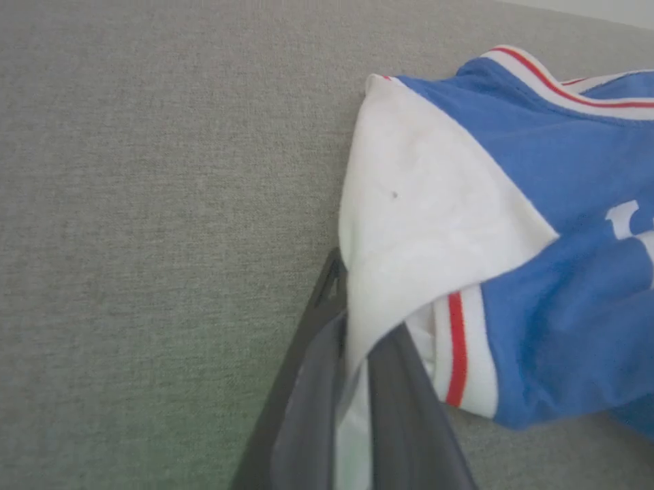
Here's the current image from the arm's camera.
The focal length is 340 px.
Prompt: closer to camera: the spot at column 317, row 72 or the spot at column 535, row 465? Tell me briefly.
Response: It's the spot at column 535, row 465.

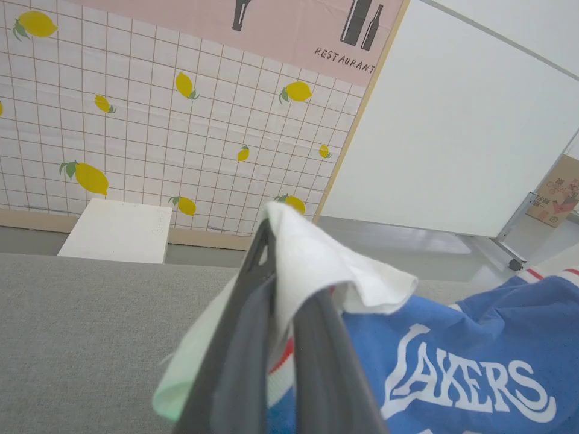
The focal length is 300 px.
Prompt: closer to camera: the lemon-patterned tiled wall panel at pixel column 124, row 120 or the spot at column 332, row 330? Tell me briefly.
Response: It's the spot at column 332, row 330.

